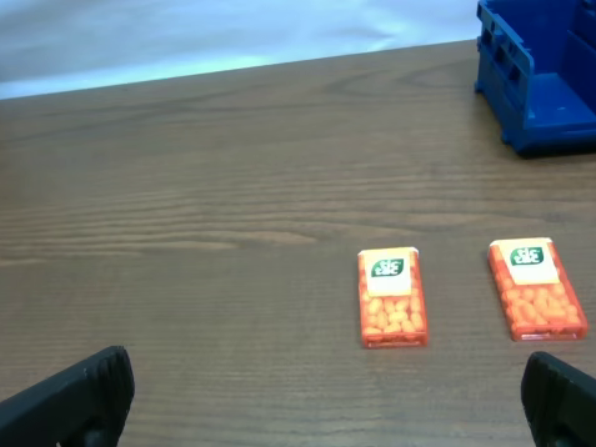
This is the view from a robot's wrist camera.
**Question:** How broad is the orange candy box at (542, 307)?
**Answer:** 3.9 cm

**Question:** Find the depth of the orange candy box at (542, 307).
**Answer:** 22.0 cm

